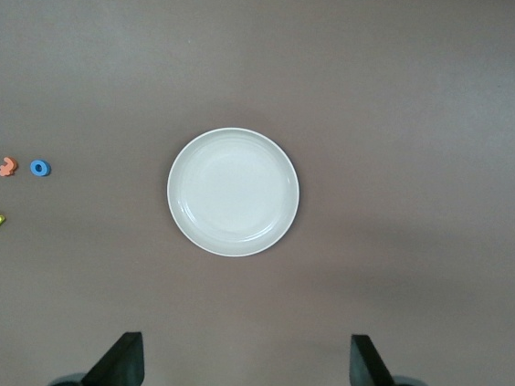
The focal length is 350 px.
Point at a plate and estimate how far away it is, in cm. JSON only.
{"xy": [233, 189], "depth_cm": 55.2}
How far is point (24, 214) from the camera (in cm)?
56.5
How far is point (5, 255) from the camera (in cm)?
58.3
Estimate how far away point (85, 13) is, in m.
0.493
